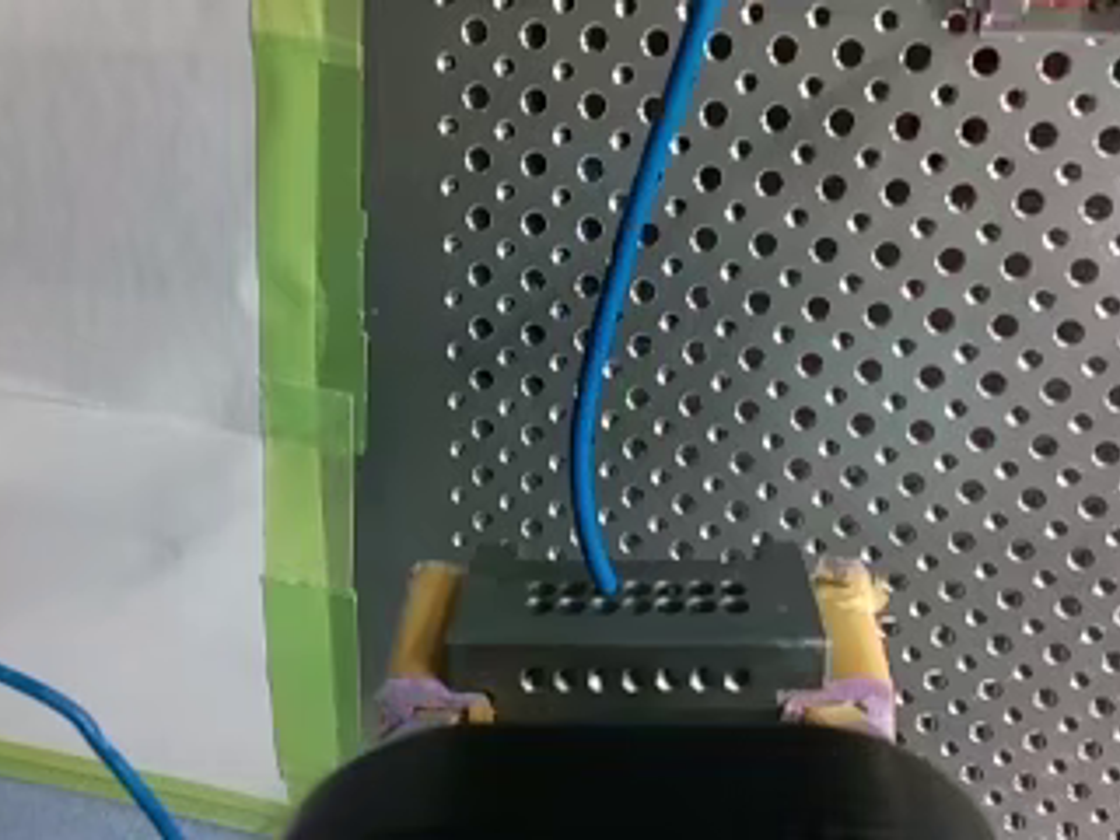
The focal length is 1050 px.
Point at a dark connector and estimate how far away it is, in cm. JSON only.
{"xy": [617, 673], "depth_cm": 9.3}
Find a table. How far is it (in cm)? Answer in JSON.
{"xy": [964, 435], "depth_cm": 35.7}
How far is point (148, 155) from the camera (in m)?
0.38
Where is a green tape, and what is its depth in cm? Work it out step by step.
Location: (309, 351)
Edges: (264, 400), (362, 400)
Apparent size = 362 − 264 = 98 px
True size ≈ 4.0 cm
Depth = focal length × true size ÷ apparent size = 1050 × 4.0 ÷ 98 = 42.9 cm
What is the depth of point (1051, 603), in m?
0.38
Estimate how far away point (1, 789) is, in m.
0.53
